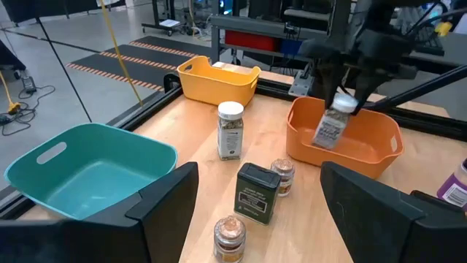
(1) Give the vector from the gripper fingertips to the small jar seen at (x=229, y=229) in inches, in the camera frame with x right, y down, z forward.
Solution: (-0.7, 3.7, 6.8)
